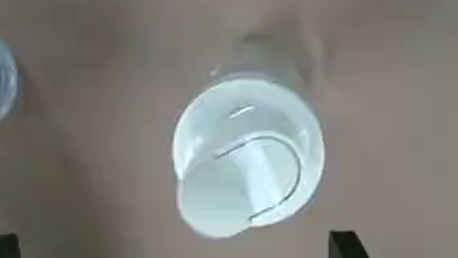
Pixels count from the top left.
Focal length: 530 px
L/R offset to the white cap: Right 2.2 centimetres
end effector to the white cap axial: 2.3 centimetres
